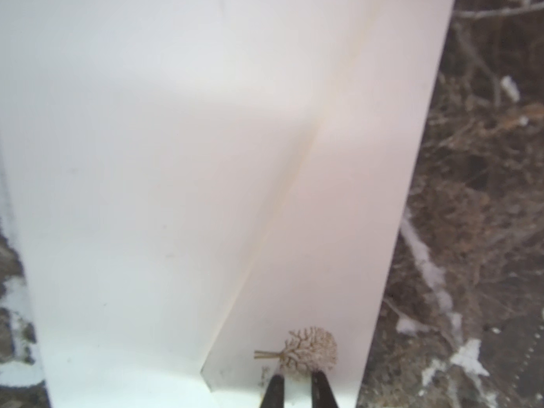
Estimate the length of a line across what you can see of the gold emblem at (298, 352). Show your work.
Real span ≈ 2.5 cm
Opposite edges: (265, 359), (337, 346)
Span in the image = √((337 - 265)² + (359 - 346)²) = 73 px
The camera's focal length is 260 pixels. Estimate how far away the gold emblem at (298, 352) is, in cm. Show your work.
Distance = focal length · real span / span in the image = 260 · 2.5 / 73 = 8.9 cm
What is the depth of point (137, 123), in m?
0.069
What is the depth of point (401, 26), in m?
0.062
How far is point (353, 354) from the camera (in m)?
0.093
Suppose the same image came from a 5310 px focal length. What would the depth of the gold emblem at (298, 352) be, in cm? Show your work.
Distance = focal length · real span / span in the image = 5310 · 2.5 / 73 = 181.8 cm
